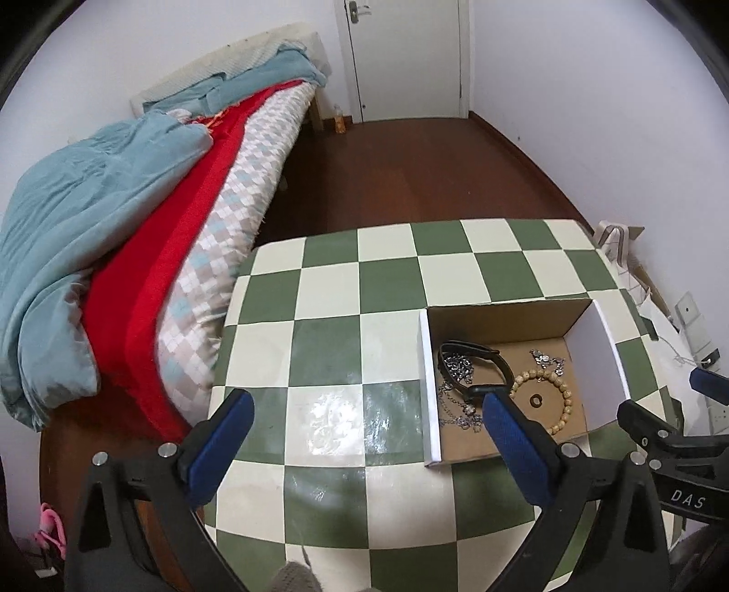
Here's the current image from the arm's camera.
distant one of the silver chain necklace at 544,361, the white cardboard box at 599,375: the silver chain necklace
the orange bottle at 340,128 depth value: 1.691 m
